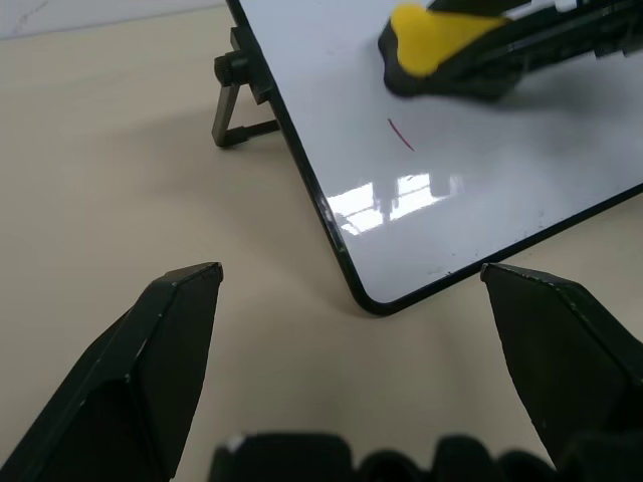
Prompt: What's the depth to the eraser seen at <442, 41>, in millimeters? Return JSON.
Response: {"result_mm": 172}

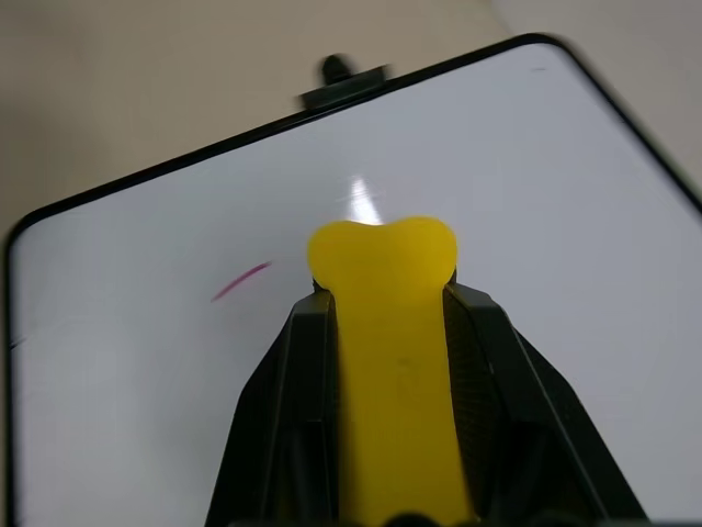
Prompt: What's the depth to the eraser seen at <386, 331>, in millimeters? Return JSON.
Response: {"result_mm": 93}

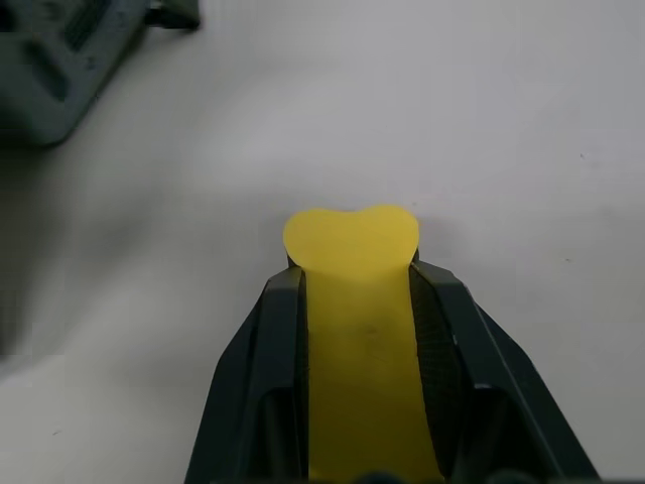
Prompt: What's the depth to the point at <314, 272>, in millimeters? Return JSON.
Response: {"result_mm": 95}

